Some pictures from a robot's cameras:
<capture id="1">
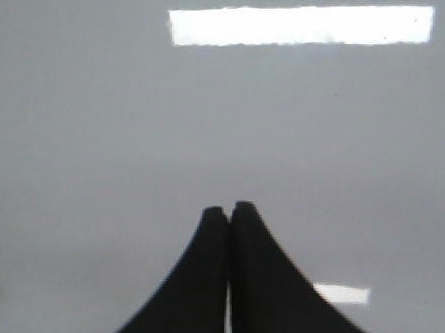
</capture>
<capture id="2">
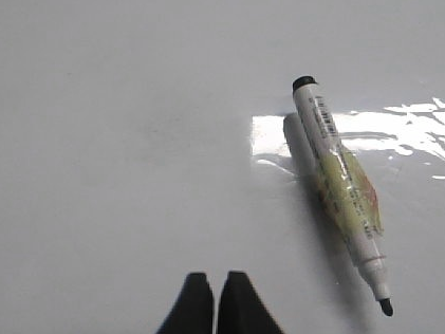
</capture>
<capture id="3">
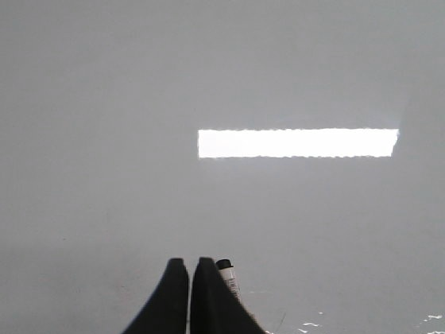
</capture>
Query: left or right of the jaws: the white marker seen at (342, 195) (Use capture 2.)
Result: Right
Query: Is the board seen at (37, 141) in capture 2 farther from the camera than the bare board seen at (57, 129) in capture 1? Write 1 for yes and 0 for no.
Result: 0
